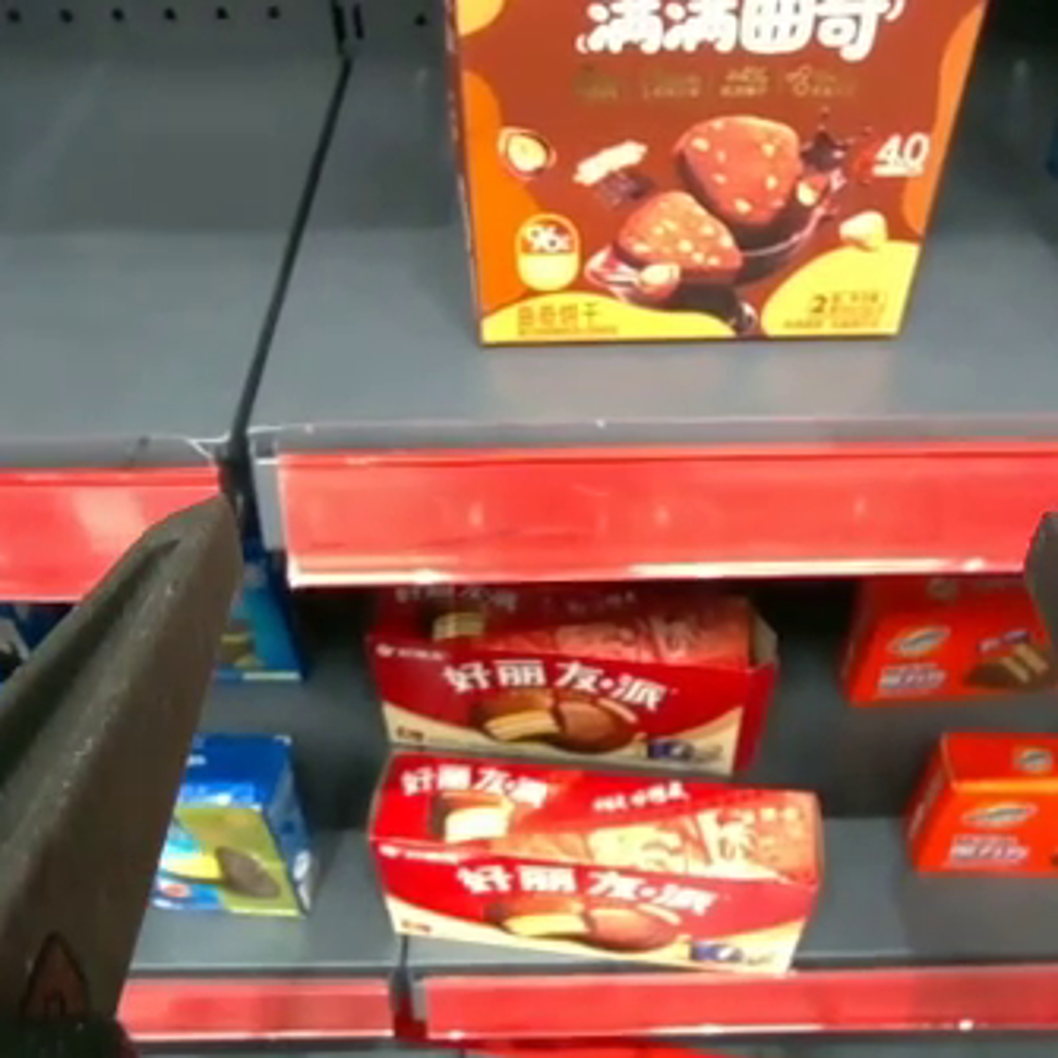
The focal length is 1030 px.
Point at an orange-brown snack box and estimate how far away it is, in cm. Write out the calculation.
Location: (715, 159)
Edge pixels: (462, 172), (939, 172)
Apparent size = 939 - 462 = 477 px
True size ≈ 13.4 cm
Depth = focal length · true size / apparent size = 1030 · 13.4 / 477 = 28.9 cm
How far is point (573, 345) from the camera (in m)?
0.332
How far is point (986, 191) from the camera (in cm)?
39.9
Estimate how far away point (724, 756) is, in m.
0.664
